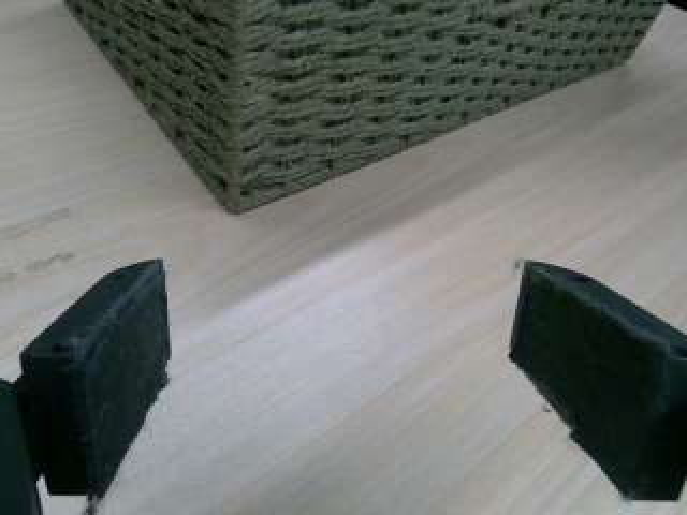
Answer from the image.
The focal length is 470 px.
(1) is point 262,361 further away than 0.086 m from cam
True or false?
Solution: True
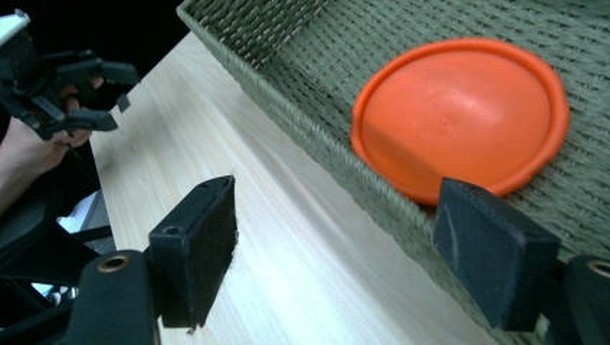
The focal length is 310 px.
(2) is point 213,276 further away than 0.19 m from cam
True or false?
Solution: False
